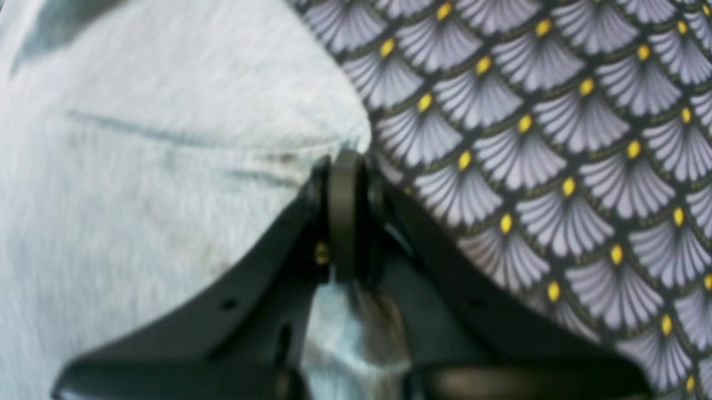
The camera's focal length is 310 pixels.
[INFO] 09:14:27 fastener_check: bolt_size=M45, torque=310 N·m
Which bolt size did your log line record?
The log line recorded a bolt size of M45.
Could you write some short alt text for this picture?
A robot gripper at a pale cloth lying beside a dark fabric with a fan pattern.
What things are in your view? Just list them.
Dark gripper fingers, a pale cloth, a dark fan-patterned surface
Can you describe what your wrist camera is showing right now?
A dark gripper reaches up from the bottom of the view, its fingers close together against a pale bluish-grey cloth. To the right is a dark patterned surface covered in pale fan shapes with yellow dots. The picture is a bit blurry.
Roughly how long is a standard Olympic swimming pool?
50 metres
How far is the cloth at [139, 167] from me, looking through this camera (cm)? Reply in plain English.
The depth of the cloth at [139, 167] is 13.0 cm.
